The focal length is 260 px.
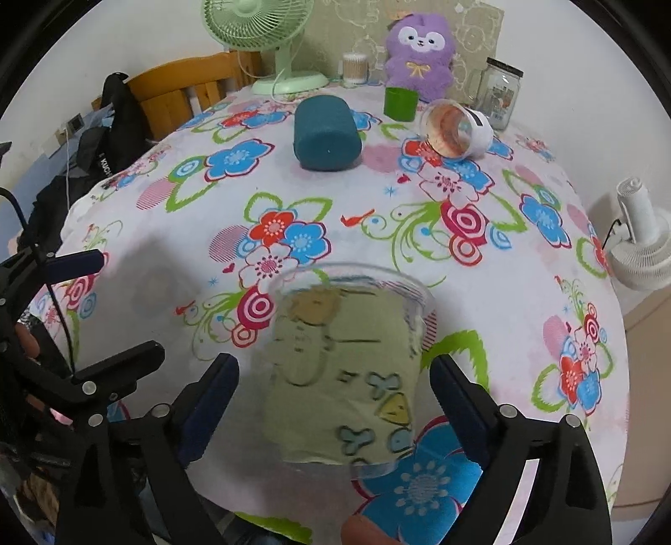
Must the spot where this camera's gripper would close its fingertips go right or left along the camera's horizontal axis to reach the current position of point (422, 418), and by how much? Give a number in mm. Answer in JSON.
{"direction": "right", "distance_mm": 48}

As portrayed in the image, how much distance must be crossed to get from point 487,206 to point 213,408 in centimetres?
27.2

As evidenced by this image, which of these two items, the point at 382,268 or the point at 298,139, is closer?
the point at 382,268

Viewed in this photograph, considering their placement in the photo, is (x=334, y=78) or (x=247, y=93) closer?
(x=247, y=93)

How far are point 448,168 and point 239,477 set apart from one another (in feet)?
1.089

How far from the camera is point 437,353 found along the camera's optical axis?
144 millimetres

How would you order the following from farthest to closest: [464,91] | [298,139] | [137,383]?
[464,91] → [298,139] → [137,383]

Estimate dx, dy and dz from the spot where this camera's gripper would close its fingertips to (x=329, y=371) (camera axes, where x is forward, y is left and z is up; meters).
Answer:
(-0.051, 0.002, 0.010)

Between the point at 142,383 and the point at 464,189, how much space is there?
1.069 ft

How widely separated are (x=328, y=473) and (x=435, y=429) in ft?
0.206

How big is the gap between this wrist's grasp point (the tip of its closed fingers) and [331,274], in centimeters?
6.3

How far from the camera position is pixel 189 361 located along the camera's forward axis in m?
0.140

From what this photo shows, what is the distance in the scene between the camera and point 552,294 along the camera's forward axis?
0.163 metres

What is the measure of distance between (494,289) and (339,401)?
0.154 metres

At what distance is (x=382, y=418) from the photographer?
7.2 centimetres

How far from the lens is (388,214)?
0.673 feet

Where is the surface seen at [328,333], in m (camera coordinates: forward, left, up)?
(0.084, 0.002, -0.016)

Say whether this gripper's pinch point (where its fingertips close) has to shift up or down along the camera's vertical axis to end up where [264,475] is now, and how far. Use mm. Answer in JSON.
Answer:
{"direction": "down", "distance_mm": 64}

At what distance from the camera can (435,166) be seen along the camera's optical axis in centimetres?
24.9

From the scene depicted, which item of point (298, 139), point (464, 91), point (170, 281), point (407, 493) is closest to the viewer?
point (407, 493)

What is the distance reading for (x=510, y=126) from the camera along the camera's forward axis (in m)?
0.377

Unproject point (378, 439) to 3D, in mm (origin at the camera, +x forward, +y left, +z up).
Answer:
(69, -14, -47)

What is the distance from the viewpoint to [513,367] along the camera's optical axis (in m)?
0.135

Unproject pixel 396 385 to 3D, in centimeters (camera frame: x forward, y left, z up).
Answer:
(7.7, -2.0, -3.2)

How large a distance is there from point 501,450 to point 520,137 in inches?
22.21

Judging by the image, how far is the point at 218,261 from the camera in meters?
0.181
